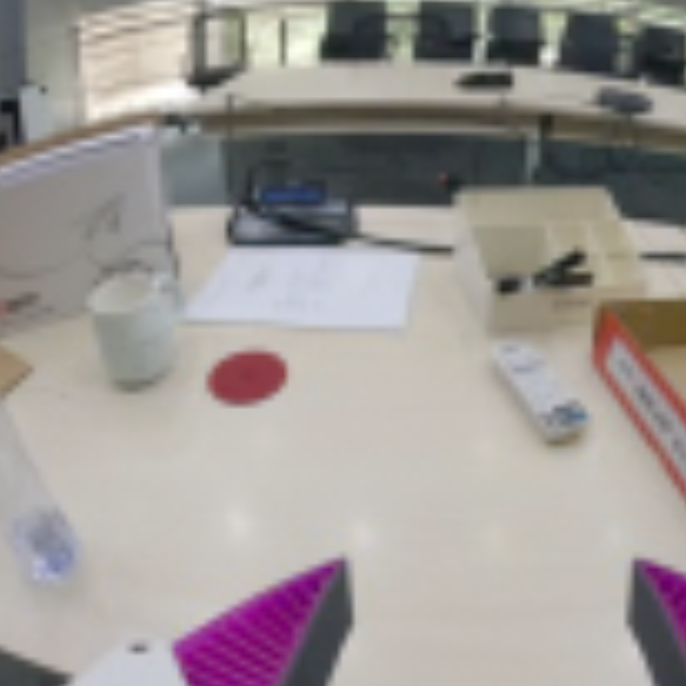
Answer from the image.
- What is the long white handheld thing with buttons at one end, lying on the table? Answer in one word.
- Remote
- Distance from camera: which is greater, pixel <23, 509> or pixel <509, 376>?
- Pixel <509, 376>.
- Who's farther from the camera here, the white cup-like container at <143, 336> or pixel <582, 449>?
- The white cup-like container at <143, 336>.
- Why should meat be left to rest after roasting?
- Resting lets the juices settle back into the meat, so less runs out when it's carved.
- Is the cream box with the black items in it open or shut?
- Open at the top
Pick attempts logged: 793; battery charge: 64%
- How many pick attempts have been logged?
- 793 pick attempts
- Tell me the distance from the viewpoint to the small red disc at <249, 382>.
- 63.6 centimeters.
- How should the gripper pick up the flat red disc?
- Slide it to the table's edge and pinch it there, since it lies too flat to grip easily.
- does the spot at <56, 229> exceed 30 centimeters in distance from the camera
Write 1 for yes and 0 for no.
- 1
